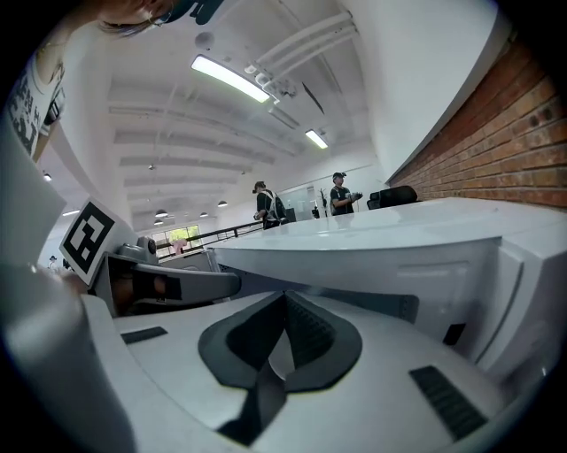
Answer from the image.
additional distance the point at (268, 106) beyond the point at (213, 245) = 5.0 ft.
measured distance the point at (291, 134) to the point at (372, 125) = 7.5 ft.
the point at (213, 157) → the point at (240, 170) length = 4.0 ft.
